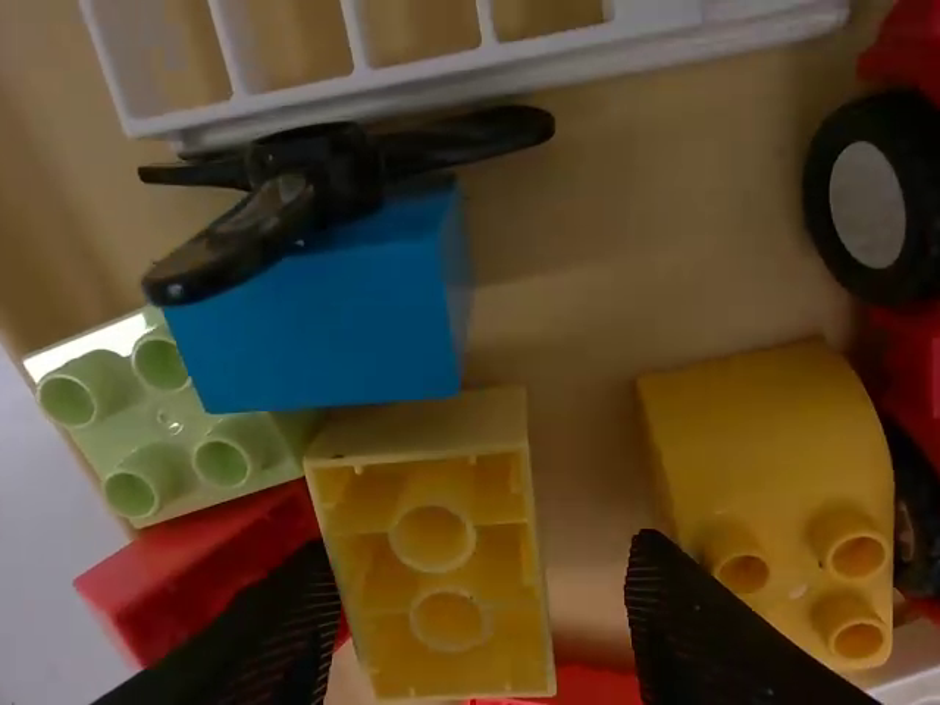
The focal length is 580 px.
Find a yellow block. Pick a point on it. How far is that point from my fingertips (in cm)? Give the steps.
Where the fingertips would meet: at (485, 566), depth ≈ 9.5 cm
Yellow block: at (774, 476), depth ≈ 8.4 cm
Ahead = object depth - fingertip depth = 8.4 - 9.5 = -1.1 cm
Right of the fingertips ≈ 4.2 cm
Down from the fingertips ≈ -1.7 cm
Distance = √(ahead² + right² + down²) = √((-1.1)² + 4.2² + (-1.7)²) = 4.7 cm
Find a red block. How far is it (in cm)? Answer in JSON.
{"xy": [171, 580], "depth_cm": 8.3}
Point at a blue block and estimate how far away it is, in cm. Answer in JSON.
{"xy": [357, 319], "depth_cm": 6.4}
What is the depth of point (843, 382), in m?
0.087
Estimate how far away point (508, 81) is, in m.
0.081
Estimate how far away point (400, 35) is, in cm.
8.4
